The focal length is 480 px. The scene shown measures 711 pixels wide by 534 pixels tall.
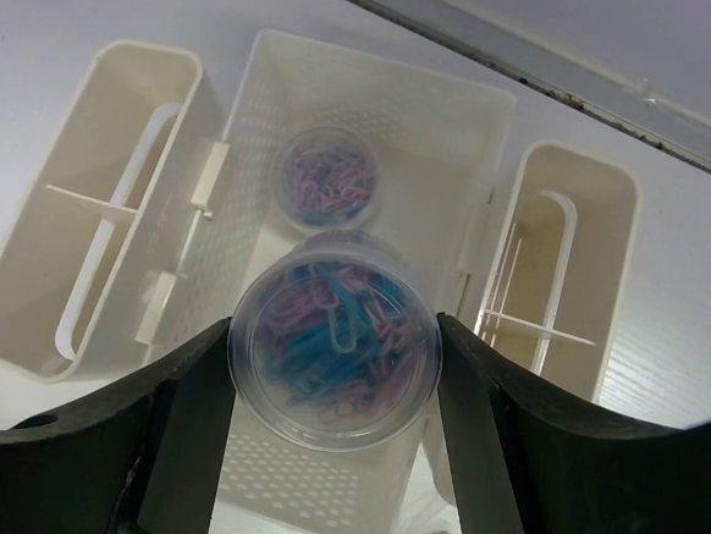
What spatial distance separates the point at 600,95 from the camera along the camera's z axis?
12.69 inches

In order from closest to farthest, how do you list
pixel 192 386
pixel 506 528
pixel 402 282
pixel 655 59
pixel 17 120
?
1. pixel 506 528
2. pixel 192 386
3. pixel 402 282
4. pixel 655 59
5. pixel 17 120

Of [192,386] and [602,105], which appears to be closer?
[192,386]

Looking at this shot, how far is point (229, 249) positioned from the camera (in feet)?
0.83

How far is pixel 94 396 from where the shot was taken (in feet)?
0.29

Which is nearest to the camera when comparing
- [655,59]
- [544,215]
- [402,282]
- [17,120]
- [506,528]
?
[506,528]

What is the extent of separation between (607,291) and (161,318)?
0.17 m

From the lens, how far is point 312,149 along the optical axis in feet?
0.86

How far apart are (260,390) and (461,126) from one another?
162 millimetres

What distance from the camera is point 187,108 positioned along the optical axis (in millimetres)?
176

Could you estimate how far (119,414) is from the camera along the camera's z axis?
0.08 metres

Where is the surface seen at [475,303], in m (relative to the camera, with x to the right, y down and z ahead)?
(0.042, 0.013, 0.170)

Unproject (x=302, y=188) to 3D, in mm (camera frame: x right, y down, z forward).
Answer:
(-29, -42, 260)

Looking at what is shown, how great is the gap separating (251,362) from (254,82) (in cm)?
14.1

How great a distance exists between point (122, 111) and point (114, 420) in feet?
0.50

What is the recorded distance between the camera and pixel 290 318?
5.39 inches

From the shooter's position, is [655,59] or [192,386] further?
[655,59]

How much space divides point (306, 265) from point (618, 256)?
0.11m

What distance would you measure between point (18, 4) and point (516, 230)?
37.3 cm

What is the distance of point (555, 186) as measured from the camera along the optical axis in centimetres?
18.9

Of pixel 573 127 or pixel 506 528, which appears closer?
pixel 506 528

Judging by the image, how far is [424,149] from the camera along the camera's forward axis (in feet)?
0.91

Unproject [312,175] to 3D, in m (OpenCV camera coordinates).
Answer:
(-0.023, -0.050, 0.261)
